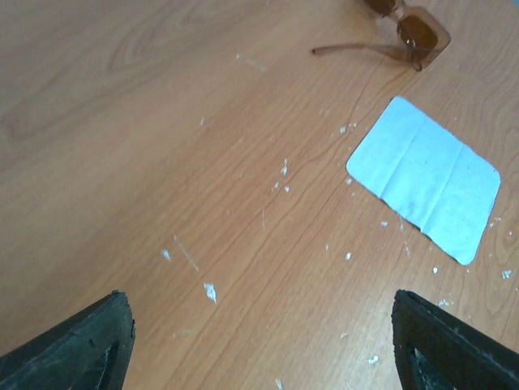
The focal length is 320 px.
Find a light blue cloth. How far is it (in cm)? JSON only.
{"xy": [409, 162], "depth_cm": 30.7}
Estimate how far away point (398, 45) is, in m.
0.387
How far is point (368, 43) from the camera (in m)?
0.374
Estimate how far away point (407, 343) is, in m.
0.084
